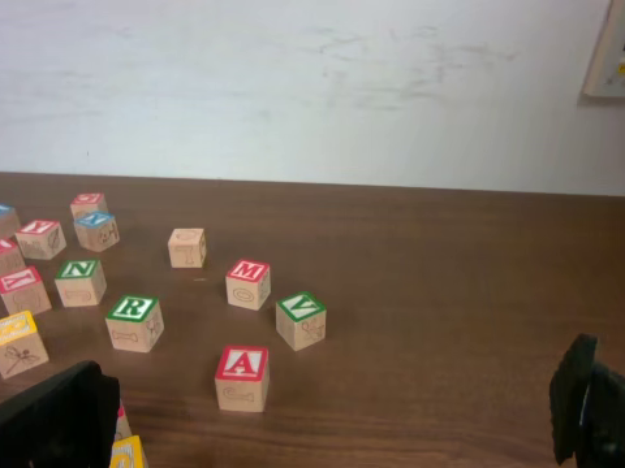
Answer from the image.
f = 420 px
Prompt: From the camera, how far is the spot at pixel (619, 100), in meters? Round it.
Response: That's 0.55 meters.

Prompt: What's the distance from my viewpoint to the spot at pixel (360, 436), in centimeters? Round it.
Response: About 27 centimeters from the camera.

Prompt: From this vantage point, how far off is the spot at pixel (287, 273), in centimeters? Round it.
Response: Close to 43 centimeters.

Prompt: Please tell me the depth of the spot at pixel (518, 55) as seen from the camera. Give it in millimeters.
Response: The depth is 529 millimeters.

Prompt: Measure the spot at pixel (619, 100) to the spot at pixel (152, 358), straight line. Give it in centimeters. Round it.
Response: approx 64 centimeters

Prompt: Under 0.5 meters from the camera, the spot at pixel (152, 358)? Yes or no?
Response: Yes

